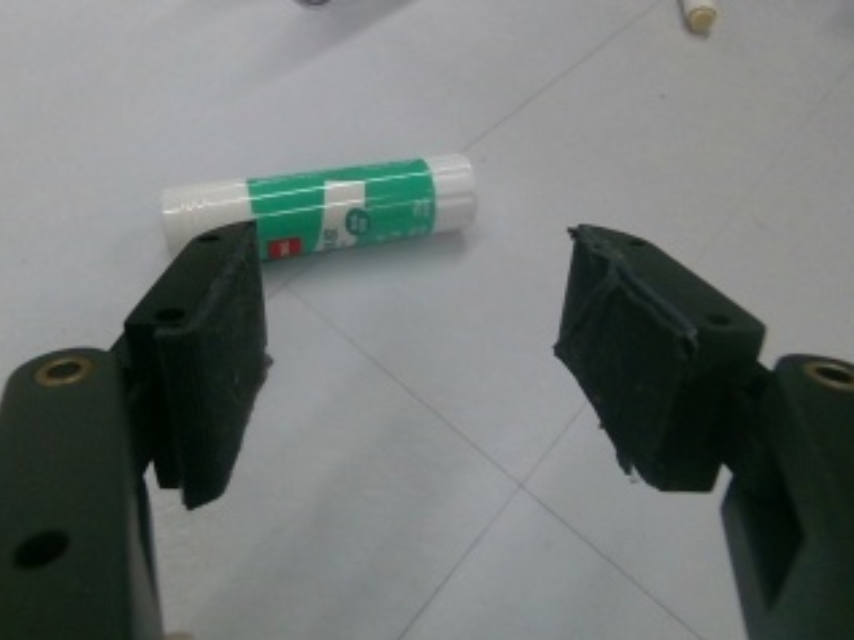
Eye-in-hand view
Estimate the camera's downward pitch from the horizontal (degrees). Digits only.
56
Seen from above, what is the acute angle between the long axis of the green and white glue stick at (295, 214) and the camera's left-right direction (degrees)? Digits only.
15
